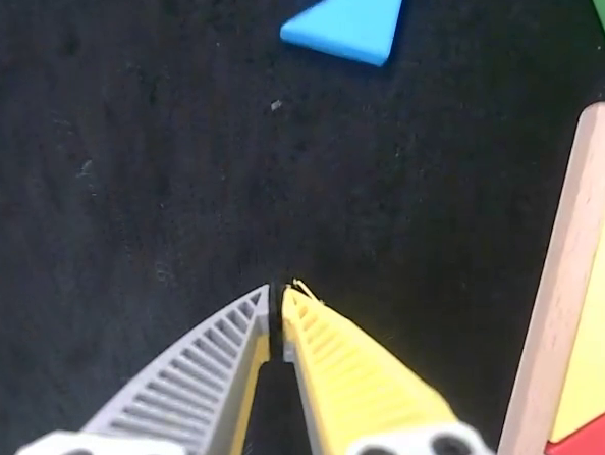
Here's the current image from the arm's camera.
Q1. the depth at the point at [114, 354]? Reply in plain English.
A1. Its depth is about 14.0 centimeters.

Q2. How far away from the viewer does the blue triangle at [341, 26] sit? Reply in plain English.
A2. I'd estimate 14.0 centimeters.

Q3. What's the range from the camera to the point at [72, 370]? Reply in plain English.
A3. Depth: 13.9 centimeters.

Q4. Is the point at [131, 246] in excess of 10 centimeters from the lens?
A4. yes

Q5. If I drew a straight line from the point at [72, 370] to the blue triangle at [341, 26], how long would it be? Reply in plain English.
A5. 13.1 centimeters or so.

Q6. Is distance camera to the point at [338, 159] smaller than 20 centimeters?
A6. yes

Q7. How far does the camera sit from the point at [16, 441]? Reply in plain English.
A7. Around 13.8 centimeters.

